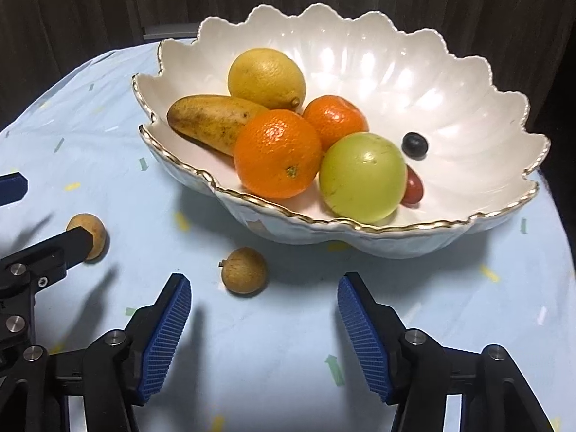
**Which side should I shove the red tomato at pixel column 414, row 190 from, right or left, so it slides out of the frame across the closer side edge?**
Left

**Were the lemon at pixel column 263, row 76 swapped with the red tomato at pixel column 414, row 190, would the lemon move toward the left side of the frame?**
No

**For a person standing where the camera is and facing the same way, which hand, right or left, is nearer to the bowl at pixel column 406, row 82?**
Right

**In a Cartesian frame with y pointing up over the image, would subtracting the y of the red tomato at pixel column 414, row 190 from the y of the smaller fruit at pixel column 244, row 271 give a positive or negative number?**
Negative

